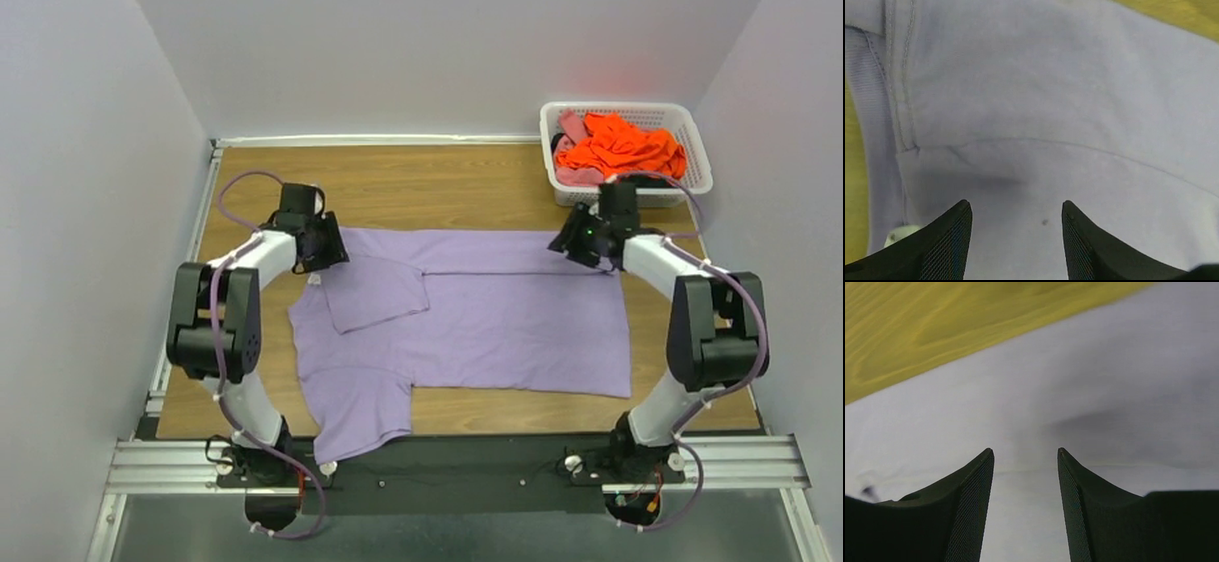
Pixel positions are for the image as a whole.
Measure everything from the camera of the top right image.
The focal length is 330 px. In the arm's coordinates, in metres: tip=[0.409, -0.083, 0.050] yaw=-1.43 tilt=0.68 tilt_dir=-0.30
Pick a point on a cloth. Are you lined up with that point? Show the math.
Cloth: pixel (1092, 130)
Going straight down, the gripper lands at: (1001, 191)
Offset right in the image ≈ 0.051 m
Offset up in the image ≈ 0.029 m
Image right, in the arm's axes = (cos(yaw), sin(yaw)) = (cos(-1.43), sin(-1.43)) = (0.140, -0.990)
Image up, in the arm's axes = (-sin(yaw), cos(yaw)) = (0.990, 0.140)
Move = offset right × image right + offset up × image up = 0.051 × (0.140, -0.990) + 0.029 × (0.990, 0.140) = (0.036, -0.046) m
Goal = tip + move = (0.409, -0.083) + (0.036, -0.046) = (0.445, -0.129) m
Distance to move = √(0.036² + (-0.046)²) = 0.058 m
Lined up (within 0.02 m)? 0.058 ≥ 0.02, so no
